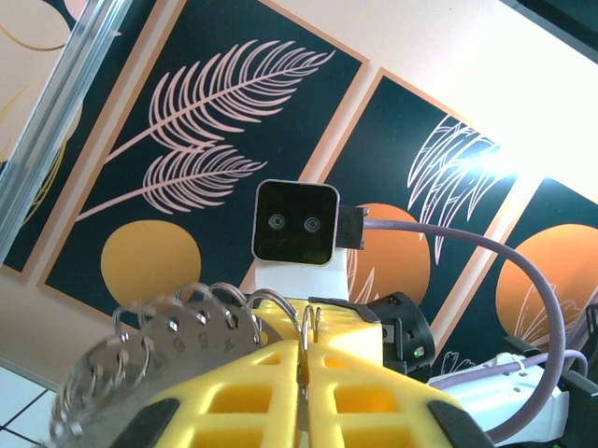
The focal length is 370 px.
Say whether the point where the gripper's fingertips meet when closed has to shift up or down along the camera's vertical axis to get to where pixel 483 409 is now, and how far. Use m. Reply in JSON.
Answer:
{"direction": "down", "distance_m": 0.117}

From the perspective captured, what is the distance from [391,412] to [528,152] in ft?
2.433

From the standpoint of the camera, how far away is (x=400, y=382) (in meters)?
0.071

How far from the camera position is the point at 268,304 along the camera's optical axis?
141 mm

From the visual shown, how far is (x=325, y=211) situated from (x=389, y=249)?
19.93 inches

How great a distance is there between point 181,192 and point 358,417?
2.073 feet

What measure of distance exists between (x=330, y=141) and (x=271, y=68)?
0.159 metres

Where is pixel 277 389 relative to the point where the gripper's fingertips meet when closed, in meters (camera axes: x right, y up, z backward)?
(-0.005, 0.004, 0.025)

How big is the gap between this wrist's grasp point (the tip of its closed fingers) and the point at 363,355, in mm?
28

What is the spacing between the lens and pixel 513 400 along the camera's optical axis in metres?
0.307

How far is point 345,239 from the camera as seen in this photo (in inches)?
7.84

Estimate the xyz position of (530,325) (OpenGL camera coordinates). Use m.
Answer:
(0.449, -0.191, -0.705)

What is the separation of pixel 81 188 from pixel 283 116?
373mm

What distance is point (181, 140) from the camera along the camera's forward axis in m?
0.637

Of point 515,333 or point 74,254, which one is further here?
point 515,333

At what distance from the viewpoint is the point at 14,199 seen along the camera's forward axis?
61.5 centimetres

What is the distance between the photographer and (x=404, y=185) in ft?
2.173

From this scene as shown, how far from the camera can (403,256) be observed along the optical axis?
677mm

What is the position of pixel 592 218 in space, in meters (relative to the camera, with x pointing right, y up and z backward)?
(0.556, 0.014, -0.688)

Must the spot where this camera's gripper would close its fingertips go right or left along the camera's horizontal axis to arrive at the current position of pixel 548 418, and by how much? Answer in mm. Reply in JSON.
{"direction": "right", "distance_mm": 207}

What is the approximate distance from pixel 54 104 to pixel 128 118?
0.369ft

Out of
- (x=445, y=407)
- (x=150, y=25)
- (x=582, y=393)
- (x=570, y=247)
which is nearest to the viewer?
(x=445, y=407)

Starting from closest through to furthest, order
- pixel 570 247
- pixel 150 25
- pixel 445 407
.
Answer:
pixel 445 407, pixel 150 25, pixel 570 247

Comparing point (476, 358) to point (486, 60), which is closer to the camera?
point (486, 60)

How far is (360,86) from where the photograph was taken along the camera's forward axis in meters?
0.639

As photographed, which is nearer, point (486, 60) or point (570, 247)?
point (486, 60)

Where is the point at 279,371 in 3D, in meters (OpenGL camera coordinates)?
(-0.004, -0.029, -0.074)
